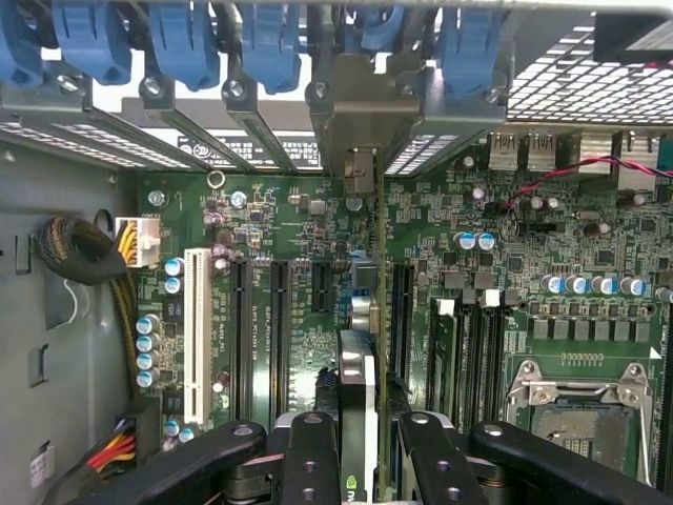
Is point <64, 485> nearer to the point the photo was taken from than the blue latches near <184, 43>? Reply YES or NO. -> NO
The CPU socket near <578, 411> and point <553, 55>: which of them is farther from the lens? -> The CPU socket near <578, 411>, I'd say.
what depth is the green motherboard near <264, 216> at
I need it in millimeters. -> 209 mm, roughly.
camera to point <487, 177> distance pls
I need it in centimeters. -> Close to 20.5 cm.
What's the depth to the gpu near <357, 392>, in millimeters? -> Looks like 128 mm.
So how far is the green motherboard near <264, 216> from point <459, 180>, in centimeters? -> roughly 9.9 cm
